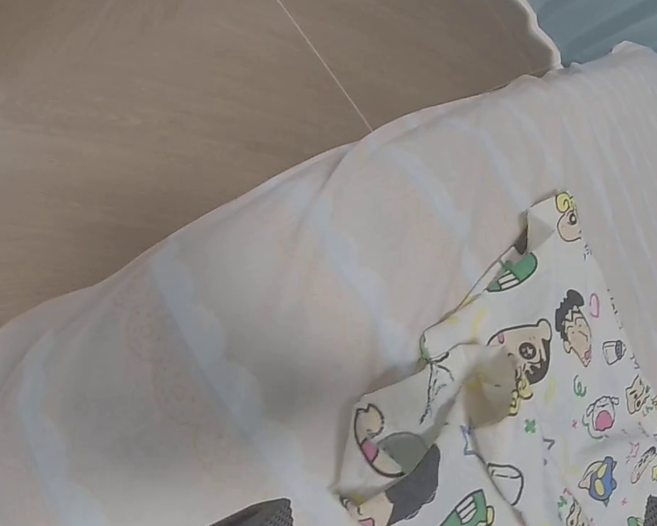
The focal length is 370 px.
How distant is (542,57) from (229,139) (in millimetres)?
1235

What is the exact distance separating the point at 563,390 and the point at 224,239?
244 mm

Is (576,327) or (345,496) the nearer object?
(345,496)

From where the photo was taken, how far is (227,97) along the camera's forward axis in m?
0.66

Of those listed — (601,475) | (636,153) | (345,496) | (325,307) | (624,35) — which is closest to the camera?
(345,496)

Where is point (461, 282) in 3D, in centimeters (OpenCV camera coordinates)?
(7.8, 1.0, 21.3)

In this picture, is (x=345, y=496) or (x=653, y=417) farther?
(x=653, y=417)

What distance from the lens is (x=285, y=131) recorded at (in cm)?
69.1

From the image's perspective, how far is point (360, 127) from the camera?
2.496ft

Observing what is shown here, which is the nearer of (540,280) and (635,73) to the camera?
(540,280)

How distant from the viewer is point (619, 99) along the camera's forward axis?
43.6 cm

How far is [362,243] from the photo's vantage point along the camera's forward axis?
198mm

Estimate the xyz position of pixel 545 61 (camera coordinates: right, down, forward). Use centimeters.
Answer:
(75.6, -81.4, 120.8)

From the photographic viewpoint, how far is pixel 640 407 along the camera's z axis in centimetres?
26.6

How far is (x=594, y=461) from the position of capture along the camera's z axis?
0.21 meters

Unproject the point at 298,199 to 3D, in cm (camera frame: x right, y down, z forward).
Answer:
(-1.6, -3.2, 20.3)

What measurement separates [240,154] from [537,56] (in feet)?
3.90

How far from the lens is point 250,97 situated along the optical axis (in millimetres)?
678

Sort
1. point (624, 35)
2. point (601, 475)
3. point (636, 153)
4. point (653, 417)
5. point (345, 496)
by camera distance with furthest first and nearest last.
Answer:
point (624, 35), point (636, 153), point (653, 417), point (601, 475), point (345, 496)

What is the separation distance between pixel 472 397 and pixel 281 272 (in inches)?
4.44

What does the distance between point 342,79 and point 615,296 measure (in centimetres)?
67.7

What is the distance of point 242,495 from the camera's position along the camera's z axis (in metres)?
0.14

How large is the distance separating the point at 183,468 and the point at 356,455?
0.07 m
